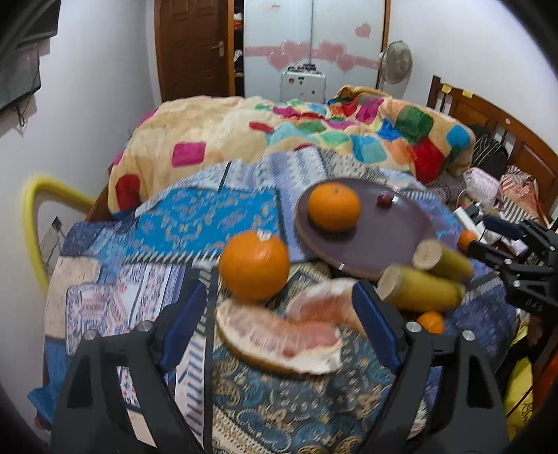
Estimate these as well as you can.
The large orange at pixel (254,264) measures 62 millimetres across.
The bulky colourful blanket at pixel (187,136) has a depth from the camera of 529 millimetres.
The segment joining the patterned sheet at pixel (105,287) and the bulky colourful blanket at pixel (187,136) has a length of 446 millimetres.
